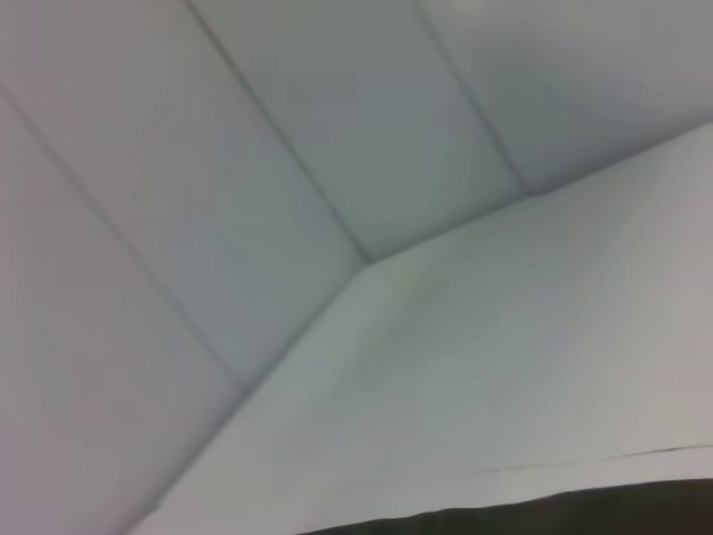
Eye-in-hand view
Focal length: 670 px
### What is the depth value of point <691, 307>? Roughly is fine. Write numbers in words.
fifty-five centimetres

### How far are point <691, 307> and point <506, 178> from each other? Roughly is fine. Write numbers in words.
fifty-six centimetres

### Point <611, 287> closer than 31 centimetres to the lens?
no

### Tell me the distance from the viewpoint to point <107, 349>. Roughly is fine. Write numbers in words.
ninety-seven centimetres

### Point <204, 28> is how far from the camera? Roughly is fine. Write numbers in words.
one hundred seventeen centimetres

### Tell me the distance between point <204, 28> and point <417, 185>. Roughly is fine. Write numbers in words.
forty-five centimetres

